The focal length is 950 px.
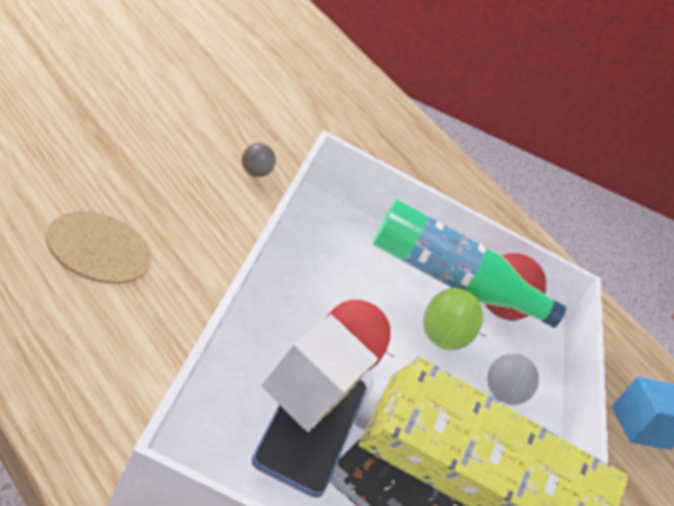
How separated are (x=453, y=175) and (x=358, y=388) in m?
0.613

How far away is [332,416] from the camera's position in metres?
0.852

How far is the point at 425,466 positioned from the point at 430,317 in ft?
0.899

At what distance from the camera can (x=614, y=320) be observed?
1297 mm

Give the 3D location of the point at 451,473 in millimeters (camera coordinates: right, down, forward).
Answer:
(94, 180, 767)

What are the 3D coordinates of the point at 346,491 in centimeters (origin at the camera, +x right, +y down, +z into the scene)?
(0.9, 21.0, 82.6)

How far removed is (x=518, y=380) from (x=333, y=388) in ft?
0.942

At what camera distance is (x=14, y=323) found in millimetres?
825

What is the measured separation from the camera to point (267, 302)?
99.2 centimetres

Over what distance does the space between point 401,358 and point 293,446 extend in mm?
235

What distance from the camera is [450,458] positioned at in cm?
75.7

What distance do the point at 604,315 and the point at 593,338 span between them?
0.213 meters

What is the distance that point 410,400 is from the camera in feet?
2.511

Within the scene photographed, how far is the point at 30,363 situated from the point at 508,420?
0.402m

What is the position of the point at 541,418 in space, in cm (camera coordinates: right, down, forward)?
(22.8, 18.4, 104.1)

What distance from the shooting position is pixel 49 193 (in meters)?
0.982

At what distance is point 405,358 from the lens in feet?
3.342

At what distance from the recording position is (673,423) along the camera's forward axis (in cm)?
107.2
